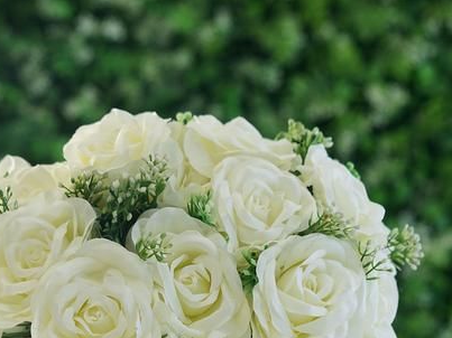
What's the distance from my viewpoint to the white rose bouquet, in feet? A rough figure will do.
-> 4 feet
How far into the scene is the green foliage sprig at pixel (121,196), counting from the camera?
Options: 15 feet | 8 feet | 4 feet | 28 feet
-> 4 feet
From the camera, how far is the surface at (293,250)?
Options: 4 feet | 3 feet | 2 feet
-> 4 feet
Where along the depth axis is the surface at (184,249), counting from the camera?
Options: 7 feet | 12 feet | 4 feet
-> 4 feet
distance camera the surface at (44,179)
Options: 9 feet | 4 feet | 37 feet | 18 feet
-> 4 feet
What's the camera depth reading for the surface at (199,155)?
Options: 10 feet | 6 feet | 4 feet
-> 4 feet
